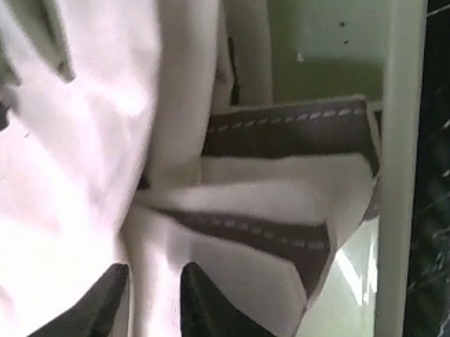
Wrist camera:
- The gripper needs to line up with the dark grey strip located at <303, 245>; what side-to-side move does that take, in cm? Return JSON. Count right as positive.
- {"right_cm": 4}
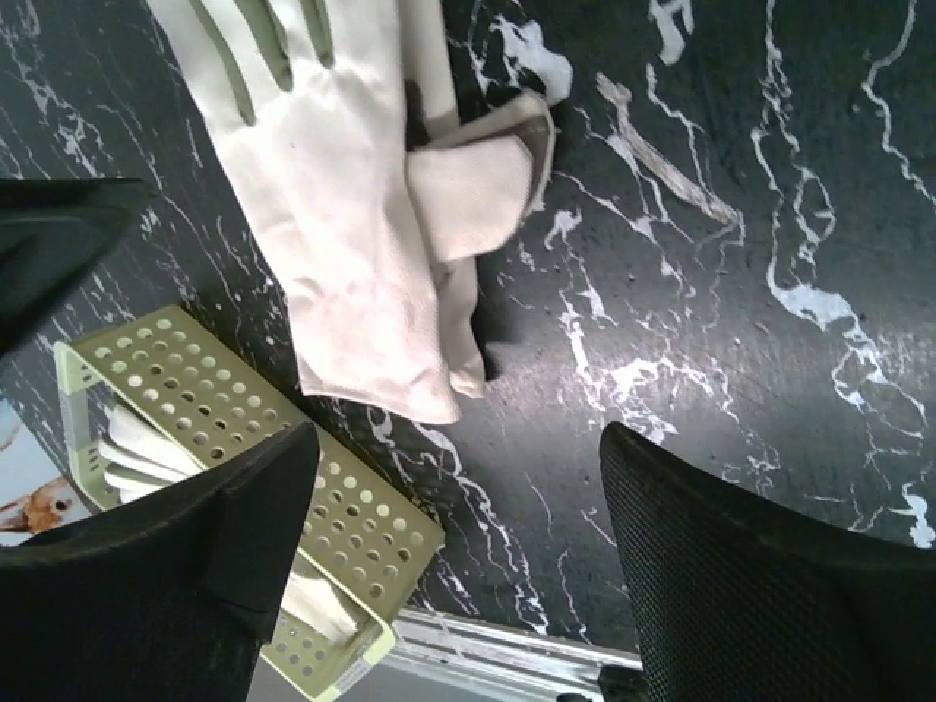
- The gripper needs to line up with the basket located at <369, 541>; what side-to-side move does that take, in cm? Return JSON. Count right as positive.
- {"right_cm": -6}
